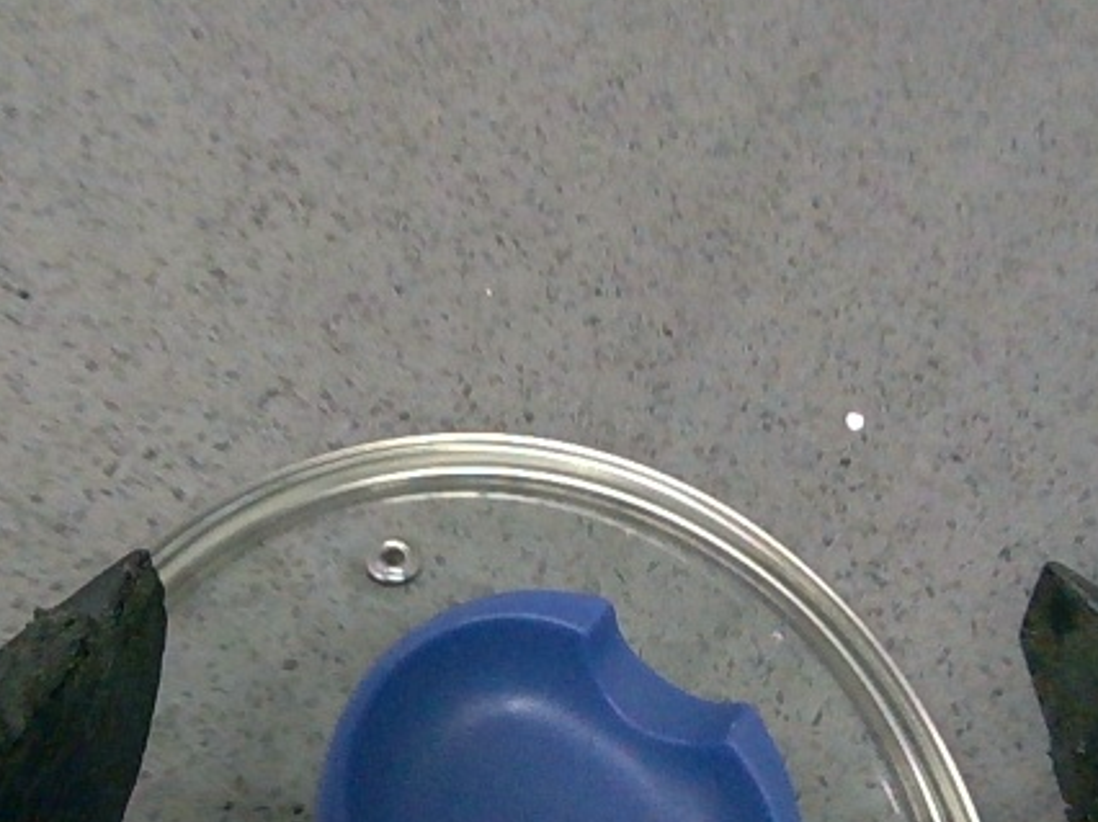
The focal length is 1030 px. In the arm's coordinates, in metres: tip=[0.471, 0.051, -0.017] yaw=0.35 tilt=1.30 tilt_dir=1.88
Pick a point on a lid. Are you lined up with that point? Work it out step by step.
Lid: at (300, 578)
Spot straight below the gripper: (530, 752)
Offset right in the picture: about -0.033 m
Offset up in the picture: about 0.052 m
Picture right, in the arm's axes = (cos(yaw), sin(yaw)) = (cos(0.35), sin(0.35)) = (0.939, 0.343)
Picture up, in the arm's axes = (-sin(yaw), cos(yaw)) = (-0.343, 0.939)
Move = offset right * picture right + offset up * picture up = -0.033 * (0.939, 0.343) + 0.052 * (-0.343, 0.939) = (-0.049, 0.038) m
Goal = tip + move = (0.471, 0.051) + (-0.049, 0.038) = (0.422, 0.089) m
Length of the move = sqrt((-0.049)^2 + 0.038^2) = 0.062 m
Lined up (within 0.02 m)? 0.062 >= 0.02, so no
